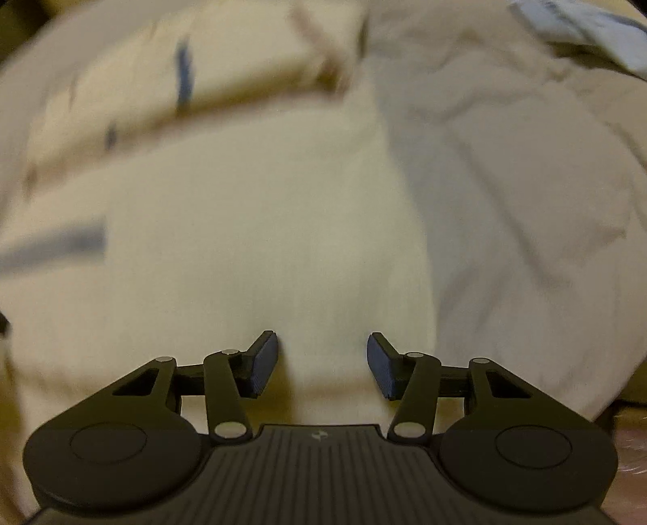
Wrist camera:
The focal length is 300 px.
Operator: Depth of the crumpled pale sheet at pixel (x=505, y=181) from the viewer?
Robot: 8.1 inches
Operator: What's the depth of the spot at (x=368, y=73) in this frame?
Robot: 9.4 inches
Operator: Could you estimate how far the spot at (x=237, y=198) is from the camera?
Robot: 7.6 inches
